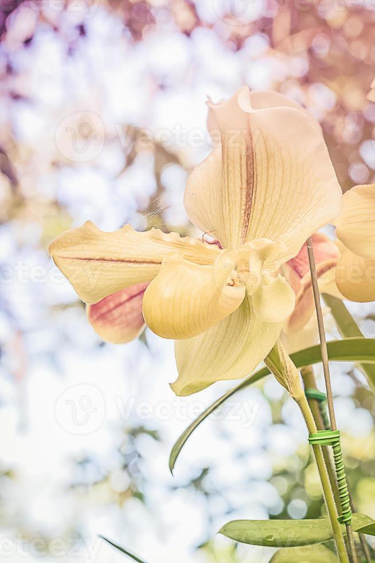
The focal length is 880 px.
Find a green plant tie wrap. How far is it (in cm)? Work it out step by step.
Pixel: (338, 466)
Edge pixels: (325, 430), (350, 522)
Size in pixels = sqrt((350 - 325)^2 + (522 - 430)^2) = 95 px
Actual size ≈ 3.1 cm
Distance from the camera = focal length * actual size / size in pixels = 880 * 3.1 / 95 = 28.7 cm
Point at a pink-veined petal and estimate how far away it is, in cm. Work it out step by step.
Pixel: (121, 257)
Edge pixels: (55, 262), (219, 249)
Size in pixels = sqrt((219 - 55)^2 + (262 - 249)^2) = 165 px
Actual size ≈ 5.5 cm
Distance from the camera = focal length * actual size / size in pixels = 880 * 5.5 / 165 = 29.3 cm
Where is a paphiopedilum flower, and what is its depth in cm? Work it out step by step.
Pixel: (246, 229)
Edge pixels: (155, 330), (311, 119)
Size in pixels = sqrt((311 - 155)^2 + (330 - 119)^2) = 262 px
Actual size ≈ 8.4 cm
Distance from the camera = focal length * actual size / size in pixels = 880 * 8.4 / 262 = 28.2 cm
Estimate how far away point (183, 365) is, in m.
0.30
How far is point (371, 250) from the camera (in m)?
0.28
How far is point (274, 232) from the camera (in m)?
0.28
